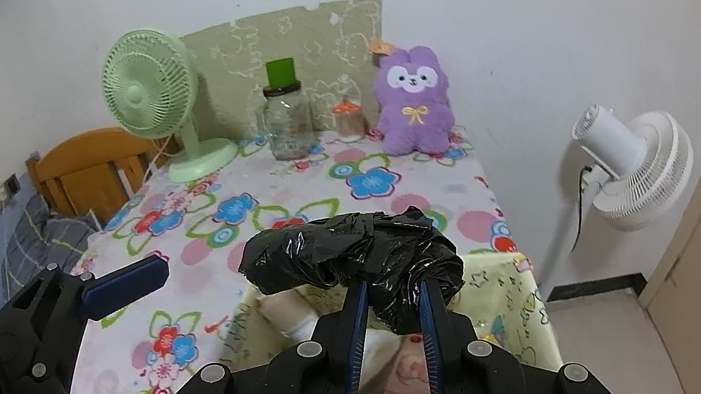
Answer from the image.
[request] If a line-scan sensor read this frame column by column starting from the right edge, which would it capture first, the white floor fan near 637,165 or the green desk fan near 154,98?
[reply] The white floor fan
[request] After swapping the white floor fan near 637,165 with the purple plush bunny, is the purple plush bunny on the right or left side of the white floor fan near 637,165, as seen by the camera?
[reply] Right
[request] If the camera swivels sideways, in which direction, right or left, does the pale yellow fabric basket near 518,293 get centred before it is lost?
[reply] Right
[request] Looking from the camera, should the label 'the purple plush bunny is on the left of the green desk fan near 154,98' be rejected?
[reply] Yes
